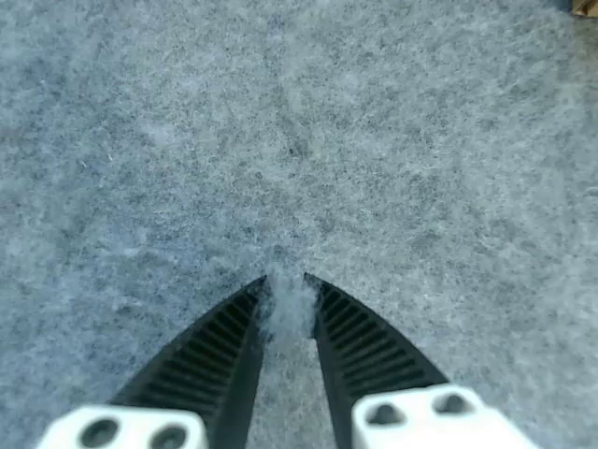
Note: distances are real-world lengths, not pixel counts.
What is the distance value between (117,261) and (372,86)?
10.4 centimetres

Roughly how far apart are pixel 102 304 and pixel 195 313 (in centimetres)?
3.1

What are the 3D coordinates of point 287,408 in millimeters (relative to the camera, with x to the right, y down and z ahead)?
(-4, 58, 133)

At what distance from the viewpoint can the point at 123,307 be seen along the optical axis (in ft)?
0.46

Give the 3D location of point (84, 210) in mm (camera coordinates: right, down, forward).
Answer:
(-73, -5, 144)

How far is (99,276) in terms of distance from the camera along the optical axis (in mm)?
141

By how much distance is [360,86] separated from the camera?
0.14 meters

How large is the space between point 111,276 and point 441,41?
0.14m

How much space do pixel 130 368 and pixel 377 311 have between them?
8.2 centimetres

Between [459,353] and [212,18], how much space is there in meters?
0.14

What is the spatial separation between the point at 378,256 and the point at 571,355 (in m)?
0.07

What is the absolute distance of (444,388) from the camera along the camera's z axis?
0.08 m

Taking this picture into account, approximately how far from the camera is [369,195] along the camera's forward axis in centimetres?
14.0

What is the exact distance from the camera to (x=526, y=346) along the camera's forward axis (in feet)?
0.43

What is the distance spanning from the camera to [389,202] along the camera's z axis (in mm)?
139

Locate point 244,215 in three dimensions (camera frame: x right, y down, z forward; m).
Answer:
(-0.018, -0.003, 0.141)

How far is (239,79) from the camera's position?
0.15 meters

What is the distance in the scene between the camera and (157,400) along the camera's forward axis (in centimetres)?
8.1
